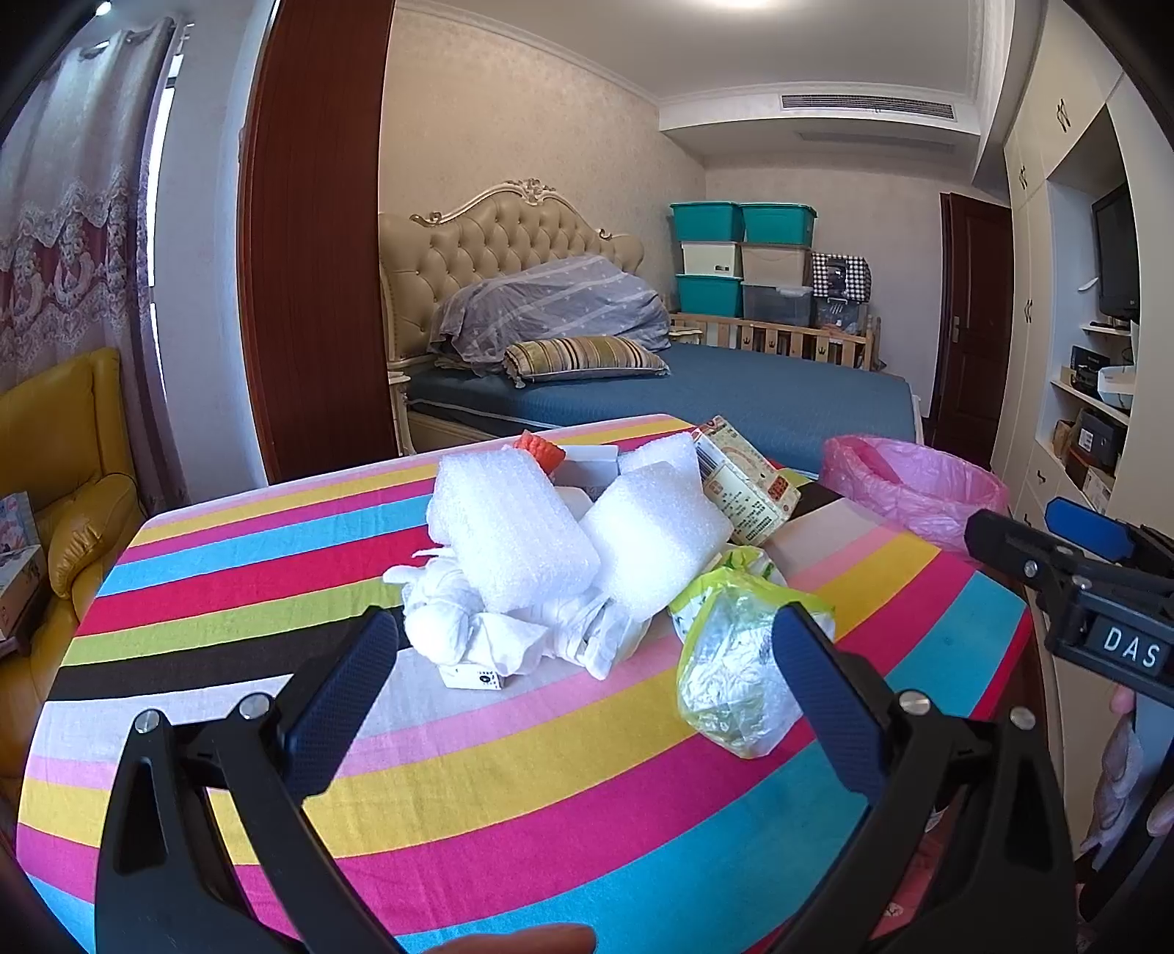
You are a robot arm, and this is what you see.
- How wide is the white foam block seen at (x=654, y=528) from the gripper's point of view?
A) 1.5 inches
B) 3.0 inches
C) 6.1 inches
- B)
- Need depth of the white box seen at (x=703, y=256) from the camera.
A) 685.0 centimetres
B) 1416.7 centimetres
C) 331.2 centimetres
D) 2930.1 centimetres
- C)
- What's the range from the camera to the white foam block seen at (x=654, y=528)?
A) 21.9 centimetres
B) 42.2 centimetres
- A)
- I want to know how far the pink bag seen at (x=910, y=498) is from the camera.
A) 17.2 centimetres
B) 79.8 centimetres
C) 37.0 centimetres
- C)
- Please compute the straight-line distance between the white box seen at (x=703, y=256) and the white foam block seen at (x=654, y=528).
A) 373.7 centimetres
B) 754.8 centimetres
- A)
